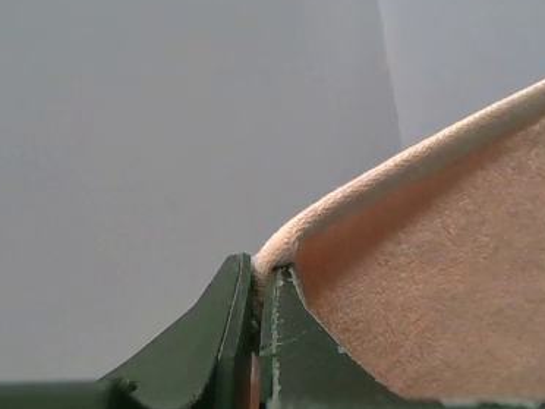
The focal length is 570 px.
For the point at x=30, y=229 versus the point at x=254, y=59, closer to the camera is the point at x=30, y=229.
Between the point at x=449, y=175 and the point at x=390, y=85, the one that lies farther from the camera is the point at x=390, y=85.
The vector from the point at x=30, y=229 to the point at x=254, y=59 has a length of 35.8 centimetres.
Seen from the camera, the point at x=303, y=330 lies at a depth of 9.6 centimetres.
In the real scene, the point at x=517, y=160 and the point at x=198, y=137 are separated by 56.8 centimetres, point to point.
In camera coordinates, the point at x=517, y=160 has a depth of 21.0 centimetres.
